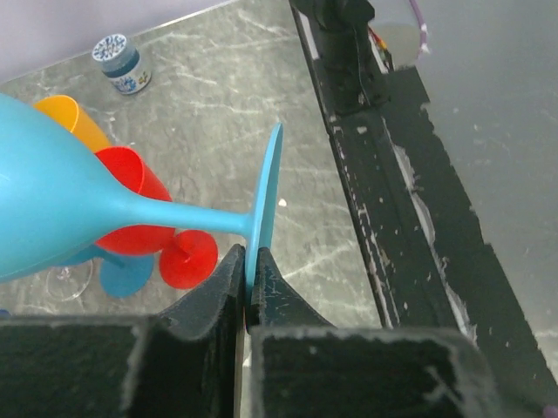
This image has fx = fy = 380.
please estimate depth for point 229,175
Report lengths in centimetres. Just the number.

48

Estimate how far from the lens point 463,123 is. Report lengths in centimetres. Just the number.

43

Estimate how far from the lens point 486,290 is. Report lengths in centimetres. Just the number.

35

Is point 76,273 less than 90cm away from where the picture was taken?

Yes

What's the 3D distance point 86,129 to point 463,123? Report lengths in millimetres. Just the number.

406

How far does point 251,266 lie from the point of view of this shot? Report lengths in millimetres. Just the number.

120

